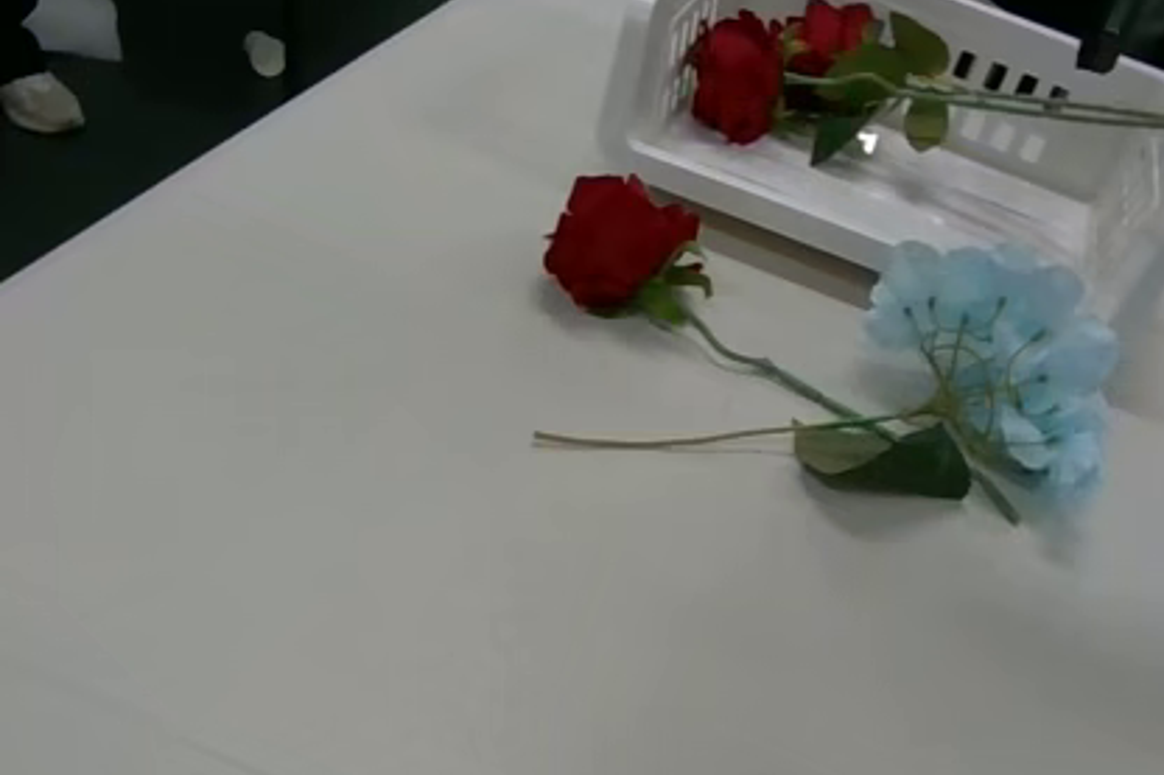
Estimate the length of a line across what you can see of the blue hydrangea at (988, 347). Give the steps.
Actual size ≈ 14.1 cm
Edge pixels: (876, 293), (1103, 402)
Size in pixels = sqrt((1103 - 876)^2 + (402 - 293)^2) = 252 px
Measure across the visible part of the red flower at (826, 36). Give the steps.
Actual size ≈ 5.7 cm
Edge pixels: (787, 36), (866, 36)
Size in pixels = 866 - 787 = 79 px
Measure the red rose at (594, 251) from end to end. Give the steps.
Actual size ≈ 6.8 cm
Edge pixels: (562, 284), (649, 197)
Size in pixels = sqrt((649 - 562)^2 + (284 - 197)^2) = 123 px
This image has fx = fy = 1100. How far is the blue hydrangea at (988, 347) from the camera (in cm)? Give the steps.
Depth = focal length * actual size / size in pixels = 1100 * 14.1 / 252 = 61.5 cm
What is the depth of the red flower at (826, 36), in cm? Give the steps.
Depth = focal length * actual size / size in pixels = 1100 * 5.7 / 79 = 79.4 cm
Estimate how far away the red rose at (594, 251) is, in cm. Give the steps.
Depth = focal length * actual size / size in pixels = 1100 * 6.8 / 123 = 60.8 cm
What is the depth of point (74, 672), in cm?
40.5
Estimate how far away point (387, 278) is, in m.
0.613
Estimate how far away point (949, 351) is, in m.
0.630
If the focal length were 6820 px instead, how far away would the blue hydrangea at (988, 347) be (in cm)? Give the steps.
Depth = focal length * actual size / size in pixels = 6820 * 14.1 / 252 = 381.6 cm
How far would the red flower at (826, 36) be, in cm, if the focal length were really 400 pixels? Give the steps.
Depth = focal length * actual size / size in pixels = 400 * 5.7 / 79 = 28.9 cm
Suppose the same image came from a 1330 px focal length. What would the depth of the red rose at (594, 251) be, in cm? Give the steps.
Depth = focal length * actual size / size in pixels = 1330 * 6.8 / 123 = 73.5 cm
